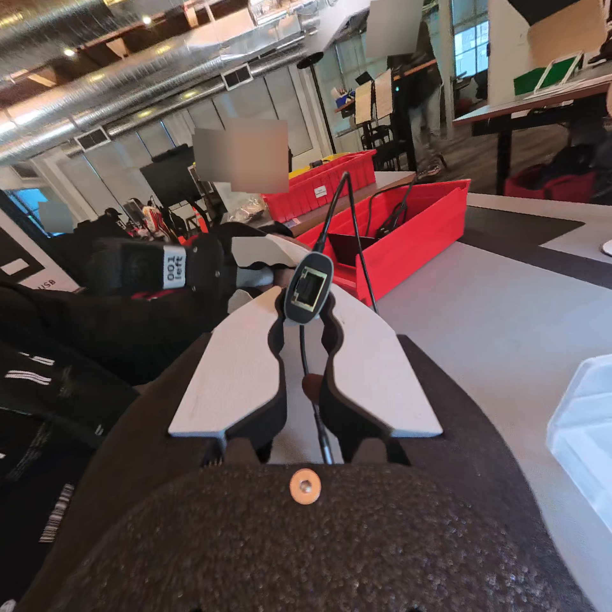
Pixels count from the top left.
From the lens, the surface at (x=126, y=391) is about 0.369 metres away.
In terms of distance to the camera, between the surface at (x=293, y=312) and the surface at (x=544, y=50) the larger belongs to the surface at (x=544, y=50).
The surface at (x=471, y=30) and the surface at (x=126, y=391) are 6.788 metres apart.
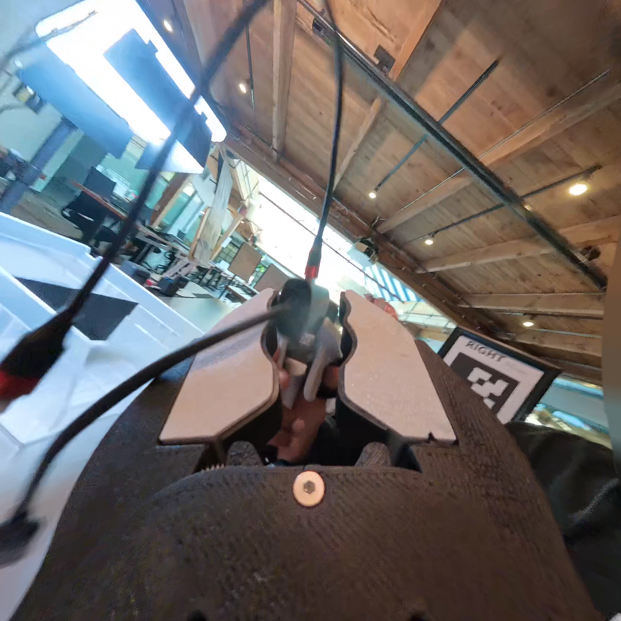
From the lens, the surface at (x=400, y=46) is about 2.377 metres away.
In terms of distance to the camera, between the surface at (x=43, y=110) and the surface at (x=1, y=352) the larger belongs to the surface at (x=43, y=110).
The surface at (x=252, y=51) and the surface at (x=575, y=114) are 3.690 metres apart.
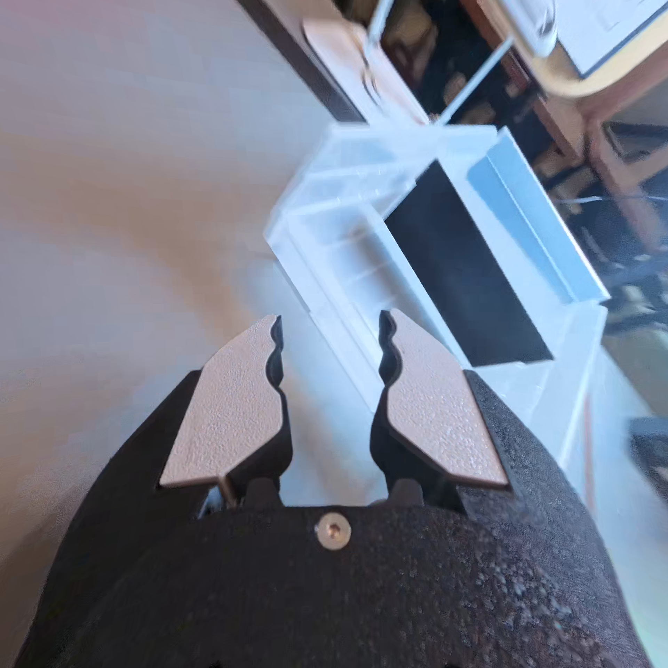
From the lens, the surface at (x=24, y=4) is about 0.179 metres away.
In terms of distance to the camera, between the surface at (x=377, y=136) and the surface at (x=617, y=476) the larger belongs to the surface at (x=617, y=476).
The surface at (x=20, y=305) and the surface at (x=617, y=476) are 0.652 metres apart.
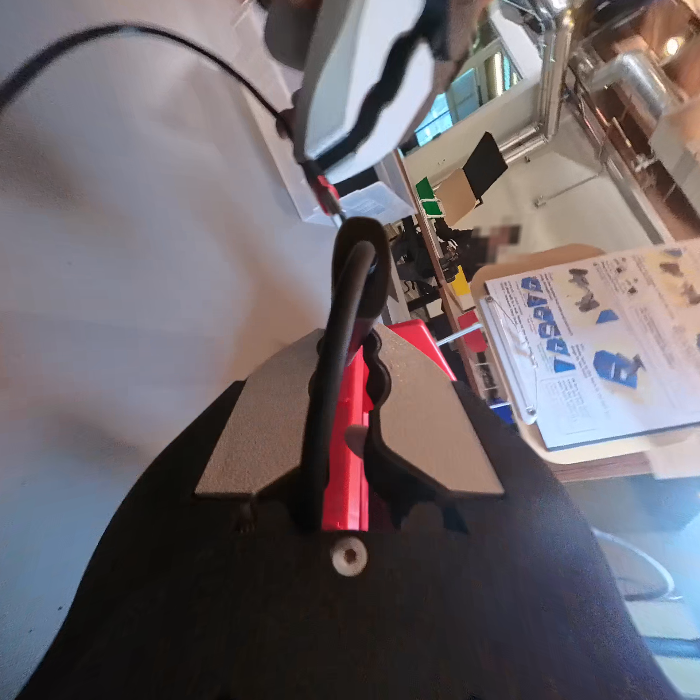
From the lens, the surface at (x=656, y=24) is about 3.173 metres away.
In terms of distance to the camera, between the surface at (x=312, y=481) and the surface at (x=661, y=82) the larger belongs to the surface at (x=661, y=82).
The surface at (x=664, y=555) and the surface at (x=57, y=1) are 4.246 metres apart.
